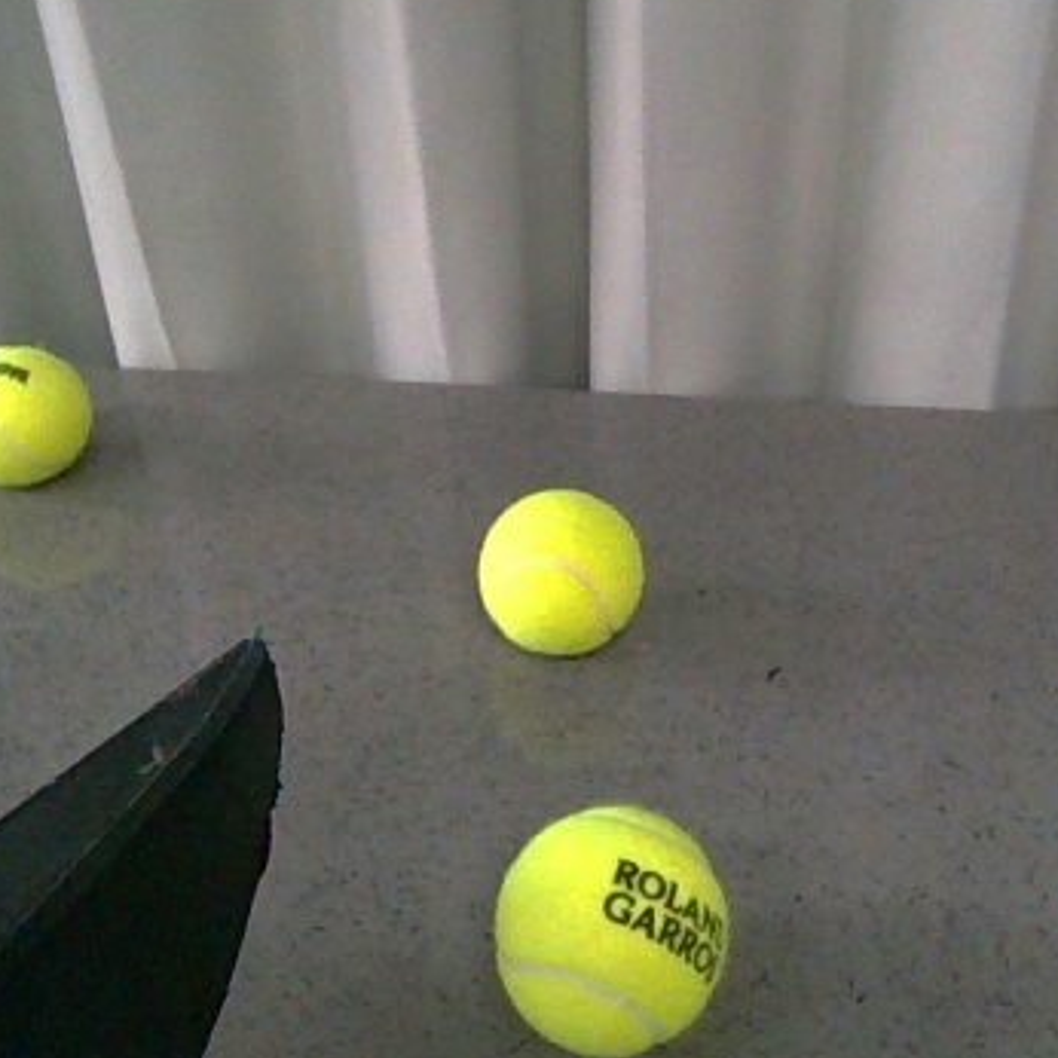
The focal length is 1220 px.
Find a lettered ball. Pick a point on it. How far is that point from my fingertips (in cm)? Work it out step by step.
Where the fingertips would meet: pixel (763, 682), depth ≈ 10.0 cm
Lettered ball: pixel (610, 928), depth ≈ 33.0 cm
Forward = object depth − fingertip depth = 33.0 − 10.0 = 23.0 cm
Right of the fingertips ≈ -2.4 cm
Down from the fingertips ≈ 11.9 cm
Straight-line distance = √(forward² + right² + down²) = √(23.0² + (-2.4)² + 11.9²) = 26.0 cm
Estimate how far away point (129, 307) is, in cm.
70.0
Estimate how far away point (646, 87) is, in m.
0.614
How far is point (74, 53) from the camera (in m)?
0.606
